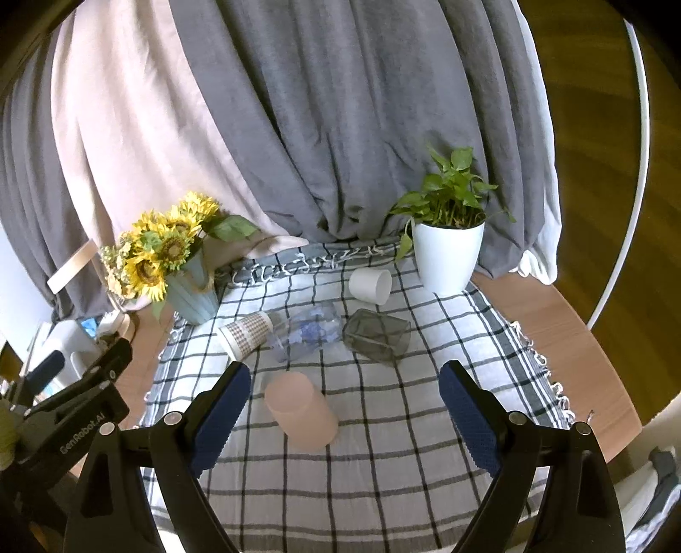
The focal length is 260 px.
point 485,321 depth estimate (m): 0.416
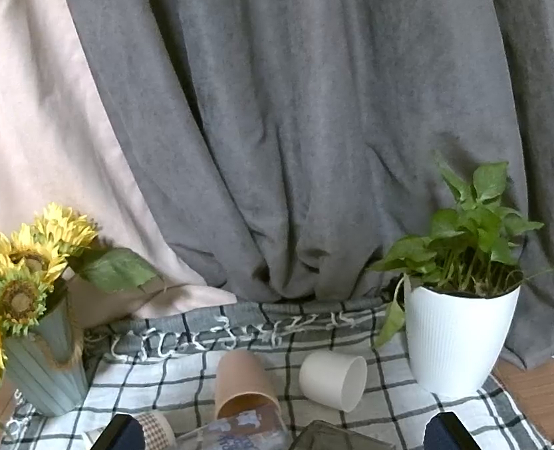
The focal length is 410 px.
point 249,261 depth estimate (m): 0.573
